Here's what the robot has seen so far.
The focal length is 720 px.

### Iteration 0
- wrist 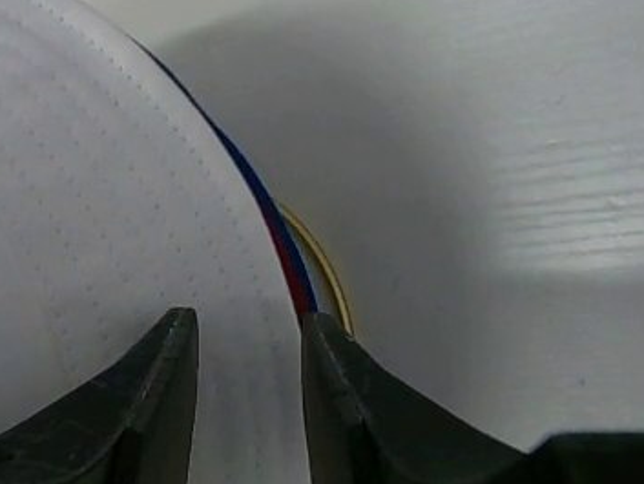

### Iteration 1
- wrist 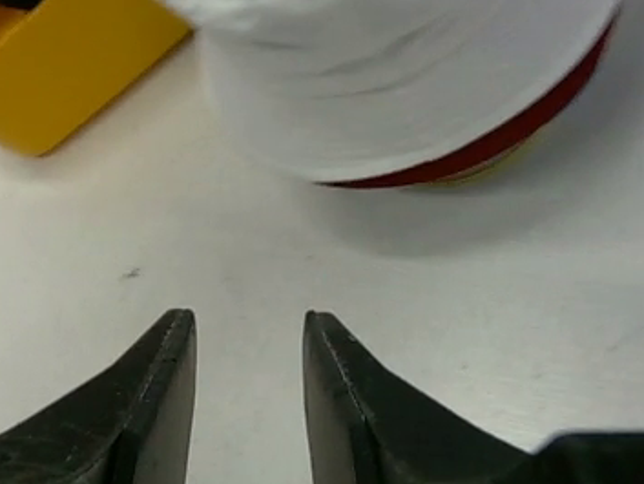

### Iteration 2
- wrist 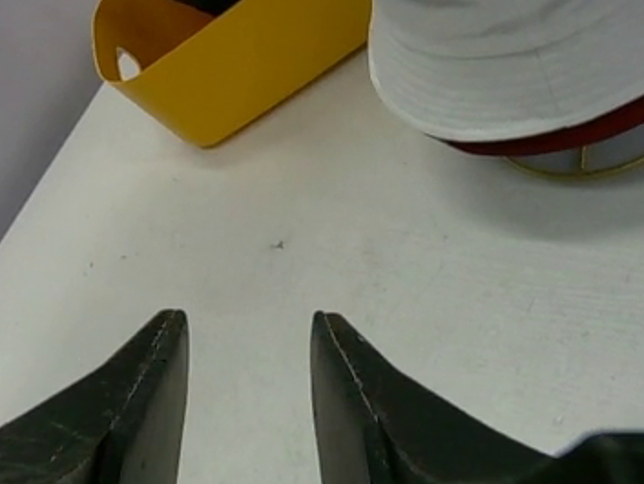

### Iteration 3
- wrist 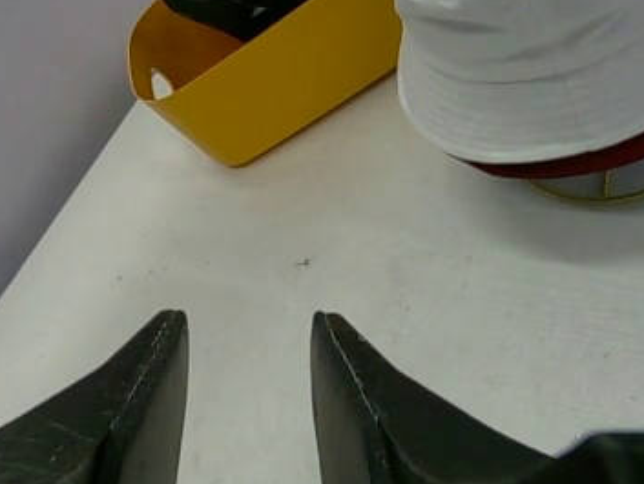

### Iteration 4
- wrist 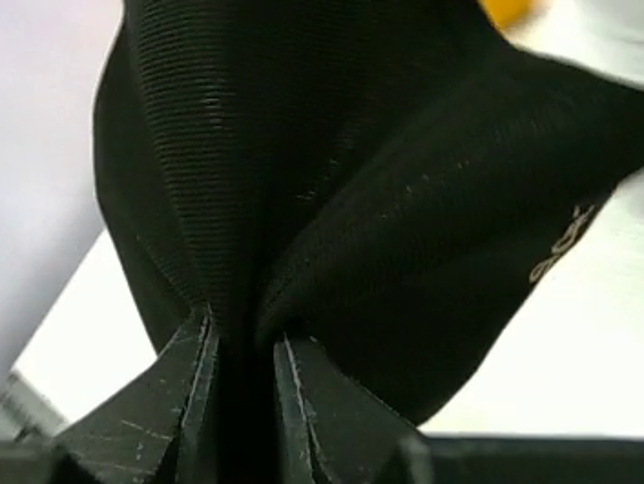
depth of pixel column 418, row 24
0.157 m
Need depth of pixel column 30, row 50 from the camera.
0.755 m
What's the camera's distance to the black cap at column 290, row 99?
0.145 m
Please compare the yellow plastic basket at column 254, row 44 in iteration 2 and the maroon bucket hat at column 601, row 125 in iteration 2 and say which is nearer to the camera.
the maroon bucket hat
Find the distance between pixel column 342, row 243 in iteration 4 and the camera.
0.137 m
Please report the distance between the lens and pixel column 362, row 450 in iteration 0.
0.078 m
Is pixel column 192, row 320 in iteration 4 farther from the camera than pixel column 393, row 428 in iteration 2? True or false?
true
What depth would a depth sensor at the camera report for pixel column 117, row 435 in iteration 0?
0.080 m
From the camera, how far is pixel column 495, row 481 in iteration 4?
0.033 m
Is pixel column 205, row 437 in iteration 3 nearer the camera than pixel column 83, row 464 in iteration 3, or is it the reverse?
pixel column 83, row 464 in iteration 3
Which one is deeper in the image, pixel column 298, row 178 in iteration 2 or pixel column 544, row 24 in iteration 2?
pixel column 298, row 178 in iteration 2
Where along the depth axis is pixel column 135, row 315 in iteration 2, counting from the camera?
0.608 m
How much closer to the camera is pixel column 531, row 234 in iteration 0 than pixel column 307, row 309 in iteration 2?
0.284 m
